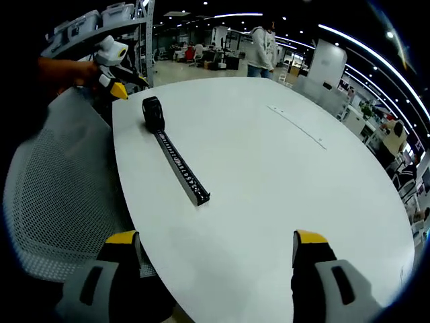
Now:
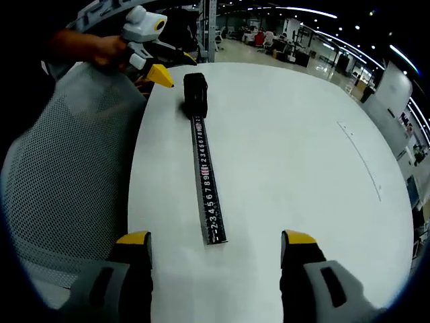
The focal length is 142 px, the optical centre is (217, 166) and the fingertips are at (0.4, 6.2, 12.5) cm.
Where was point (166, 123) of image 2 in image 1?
[135, 138]
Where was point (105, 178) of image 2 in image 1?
[94, 189]
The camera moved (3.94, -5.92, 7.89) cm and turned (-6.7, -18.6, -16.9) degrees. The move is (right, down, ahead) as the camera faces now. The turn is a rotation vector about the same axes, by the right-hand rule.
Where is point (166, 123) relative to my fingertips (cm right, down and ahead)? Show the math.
Match in image 1: (135, 138)
Lens distortion: too large to triangulate
Estimated depth ≈ 27.6 cm
Right of the camera ≈ -10.7 cm
Down from the camera ≈ -9.0 cm
From the fingertips = (right, down, depth) - fingertips = (-10.7, -9.0, 27.6) - (0.4, 6.2, 12.5) = (-11.1, -15.2, 15.1) cm
Between the fingers? no
